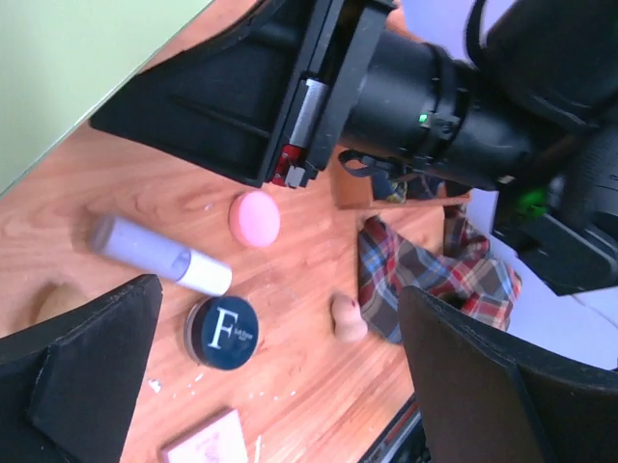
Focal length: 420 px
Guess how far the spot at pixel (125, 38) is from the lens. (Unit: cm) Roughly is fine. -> 13 cm
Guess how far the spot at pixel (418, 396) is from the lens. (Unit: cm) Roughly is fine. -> 13 cm
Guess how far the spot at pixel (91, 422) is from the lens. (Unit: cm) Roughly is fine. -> 9 cm
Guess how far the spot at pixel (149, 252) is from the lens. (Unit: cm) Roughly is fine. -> 30 cm
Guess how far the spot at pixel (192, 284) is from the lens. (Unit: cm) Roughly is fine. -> 33 cm
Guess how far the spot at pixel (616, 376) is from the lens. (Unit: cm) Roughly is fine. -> 7 cm
